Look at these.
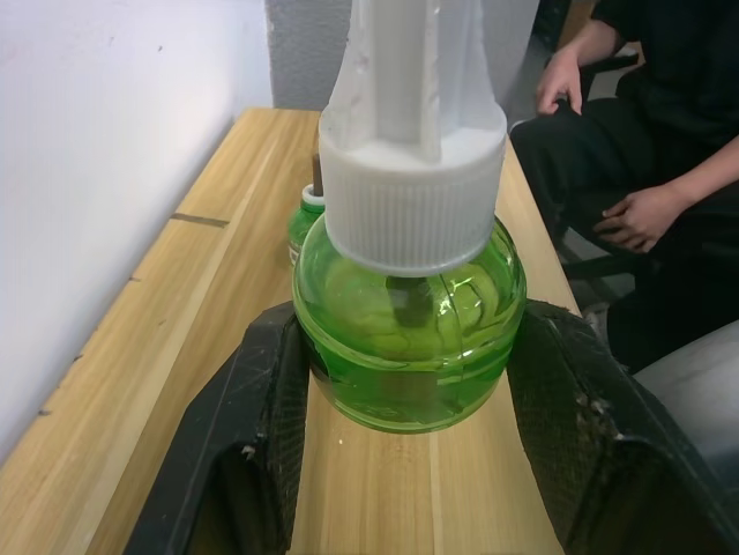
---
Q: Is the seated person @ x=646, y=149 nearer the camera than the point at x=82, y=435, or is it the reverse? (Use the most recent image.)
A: The point at x=82, y=435
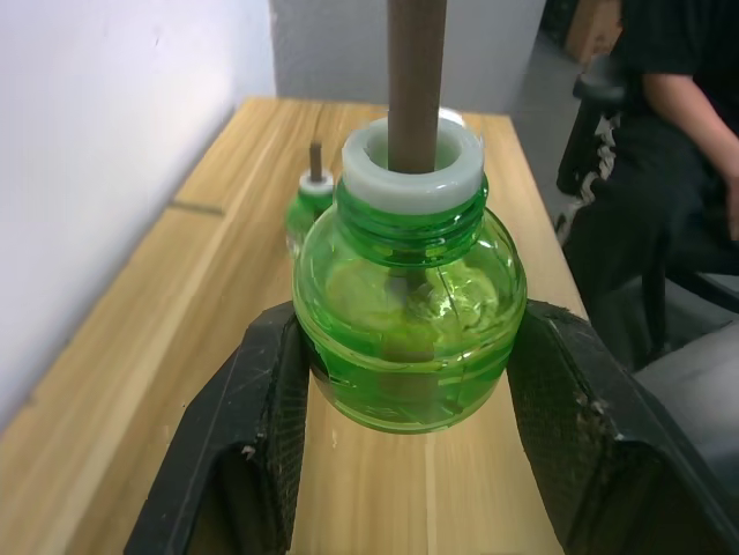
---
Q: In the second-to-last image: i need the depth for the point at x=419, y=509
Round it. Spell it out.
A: Nineteen centimetres
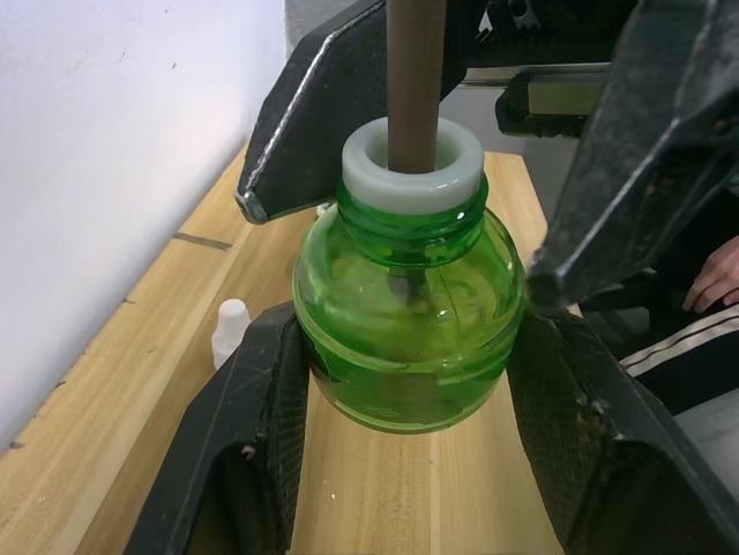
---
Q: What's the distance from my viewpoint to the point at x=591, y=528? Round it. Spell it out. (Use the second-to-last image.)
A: Six centimetres
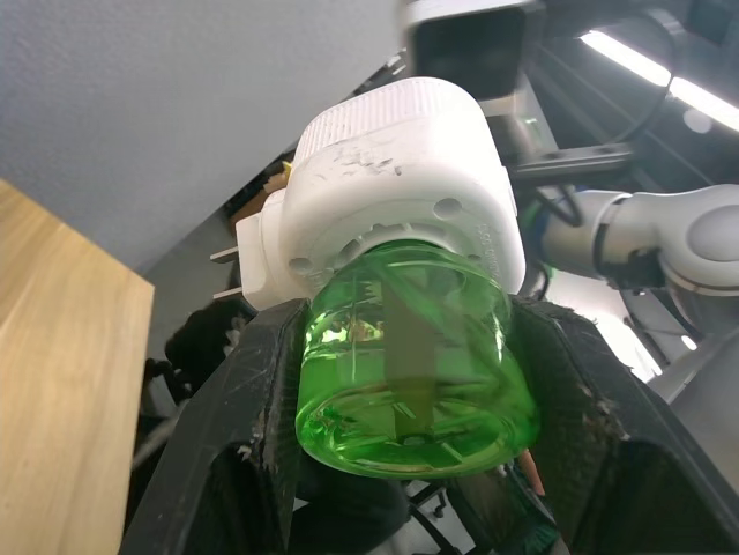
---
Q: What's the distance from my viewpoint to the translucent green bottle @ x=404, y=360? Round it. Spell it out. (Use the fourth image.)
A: Seven centimetres
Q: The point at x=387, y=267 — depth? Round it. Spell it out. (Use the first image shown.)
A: Seven centimetres
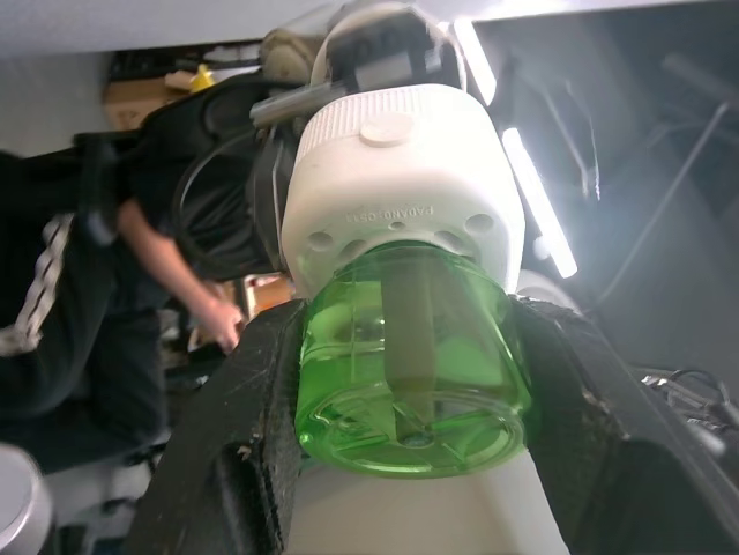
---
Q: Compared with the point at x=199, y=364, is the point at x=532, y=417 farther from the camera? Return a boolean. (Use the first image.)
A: False
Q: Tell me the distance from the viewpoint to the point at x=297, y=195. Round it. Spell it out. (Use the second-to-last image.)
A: Ten centimetres
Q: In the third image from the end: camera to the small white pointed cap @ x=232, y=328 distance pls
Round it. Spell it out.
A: Twenty-three centimetres
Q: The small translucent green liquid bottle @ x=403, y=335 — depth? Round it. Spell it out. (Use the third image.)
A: Seven centimetres
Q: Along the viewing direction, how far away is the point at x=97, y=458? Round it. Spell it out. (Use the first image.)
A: Twenty centimetres
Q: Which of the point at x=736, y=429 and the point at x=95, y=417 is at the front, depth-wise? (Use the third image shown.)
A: The point at x=95, y=417
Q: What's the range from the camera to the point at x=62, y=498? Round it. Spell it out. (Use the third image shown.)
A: Eighteen centimetres
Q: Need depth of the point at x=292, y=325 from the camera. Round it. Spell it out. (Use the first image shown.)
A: Eight centimetres
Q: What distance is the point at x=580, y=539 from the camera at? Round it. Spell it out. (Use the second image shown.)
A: Seven centimetres
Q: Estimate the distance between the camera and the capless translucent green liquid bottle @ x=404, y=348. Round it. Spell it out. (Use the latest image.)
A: Seven centimetres
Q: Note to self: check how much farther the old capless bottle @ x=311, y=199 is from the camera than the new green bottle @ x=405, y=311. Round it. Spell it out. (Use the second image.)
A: Twenty-one centimetres
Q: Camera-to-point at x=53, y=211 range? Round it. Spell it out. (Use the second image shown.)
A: Twenty-three centimetres
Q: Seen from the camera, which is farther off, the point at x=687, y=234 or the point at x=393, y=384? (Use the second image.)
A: The point at x=687, y=234
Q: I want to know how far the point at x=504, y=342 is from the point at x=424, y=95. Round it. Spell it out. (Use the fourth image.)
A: Six centimetres
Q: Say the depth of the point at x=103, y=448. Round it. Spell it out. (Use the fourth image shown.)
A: Twenty-eight centimetres
